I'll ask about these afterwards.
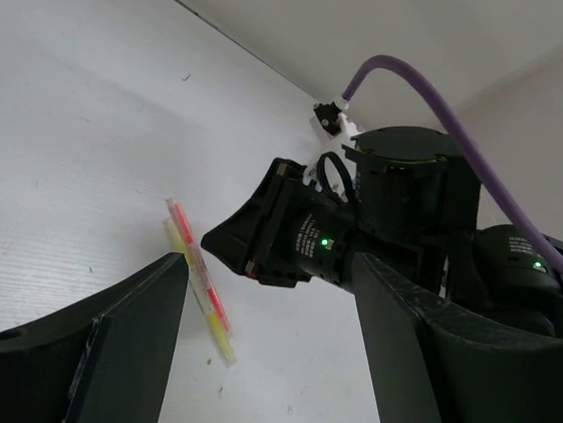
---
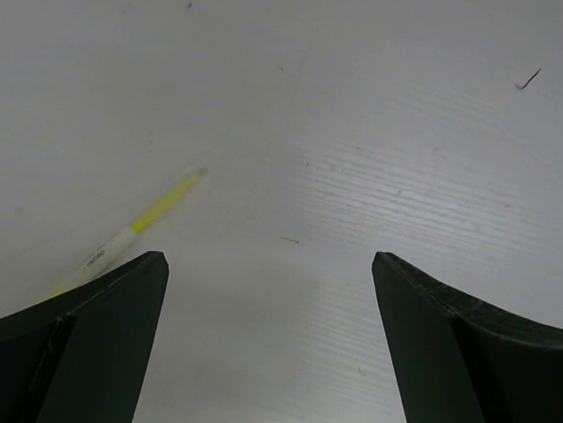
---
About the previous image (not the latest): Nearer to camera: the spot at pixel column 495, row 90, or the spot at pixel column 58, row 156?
the spot at pixel column 58, row 156

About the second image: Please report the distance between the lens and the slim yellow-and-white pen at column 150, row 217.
21.6 cm

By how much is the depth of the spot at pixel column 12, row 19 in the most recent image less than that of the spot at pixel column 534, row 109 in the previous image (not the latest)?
57.5 cm

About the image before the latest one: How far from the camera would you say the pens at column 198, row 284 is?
37.4 cm

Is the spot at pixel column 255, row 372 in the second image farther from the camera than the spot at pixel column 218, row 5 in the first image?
no

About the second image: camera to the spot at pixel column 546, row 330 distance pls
7.4 cm

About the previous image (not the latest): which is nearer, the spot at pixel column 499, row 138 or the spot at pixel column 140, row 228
the spot at pixel column 140, row 228

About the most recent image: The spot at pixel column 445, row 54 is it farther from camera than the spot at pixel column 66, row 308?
yes

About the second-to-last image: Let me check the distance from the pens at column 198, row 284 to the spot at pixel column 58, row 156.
16.5 cm

